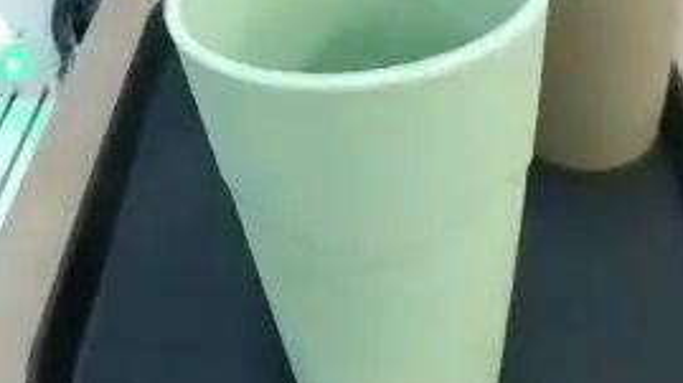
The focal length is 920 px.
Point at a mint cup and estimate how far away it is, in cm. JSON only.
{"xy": [356, 34], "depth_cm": 25.3}
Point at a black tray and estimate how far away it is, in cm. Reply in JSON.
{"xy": [638, 353], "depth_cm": 29.5}
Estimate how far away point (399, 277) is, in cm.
21.1
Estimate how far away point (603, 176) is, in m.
0.360
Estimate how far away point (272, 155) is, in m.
0.193
